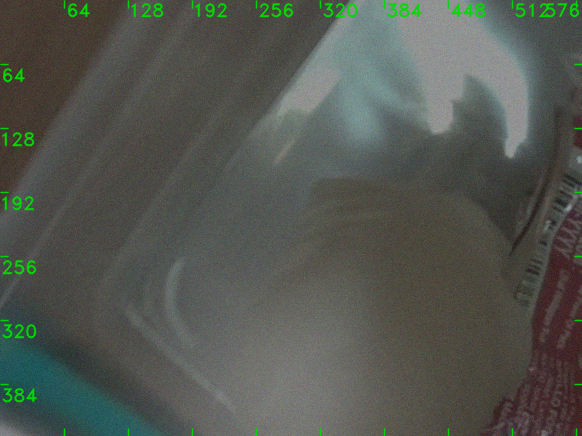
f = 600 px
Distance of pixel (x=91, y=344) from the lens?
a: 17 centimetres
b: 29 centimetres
b
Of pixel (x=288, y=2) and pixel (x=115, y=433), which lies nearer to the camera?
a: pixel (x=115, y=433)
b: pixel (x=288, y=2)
b
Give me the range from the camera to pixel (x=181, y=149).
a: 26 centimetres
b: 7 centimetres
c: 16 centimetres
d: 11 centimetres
a
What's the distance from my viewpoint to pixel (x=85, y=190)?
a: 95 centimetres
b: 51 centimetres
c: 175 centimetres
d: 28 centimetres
d
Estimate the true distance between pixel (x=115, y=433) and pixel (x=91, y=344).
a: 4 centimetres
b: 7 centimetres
a
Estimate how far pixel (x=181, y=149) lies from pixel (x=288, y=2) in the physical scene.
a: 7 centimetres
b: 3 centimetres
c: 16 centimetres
a
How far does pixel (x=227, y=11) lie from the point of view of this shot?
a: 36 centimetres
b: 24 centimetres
b
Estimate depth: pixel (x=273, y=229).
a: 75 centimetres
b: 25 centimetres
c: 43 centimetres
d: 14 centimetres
b
